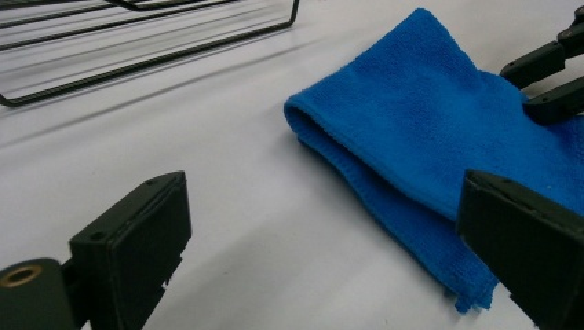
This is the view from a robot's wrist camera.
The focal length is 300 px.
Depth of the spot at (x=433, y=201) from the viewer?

13.7 centimetres

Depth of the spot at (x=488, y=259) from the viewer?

8.0 centimetres

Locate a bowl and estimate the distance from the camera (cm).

No bowl in view, so I can't say.

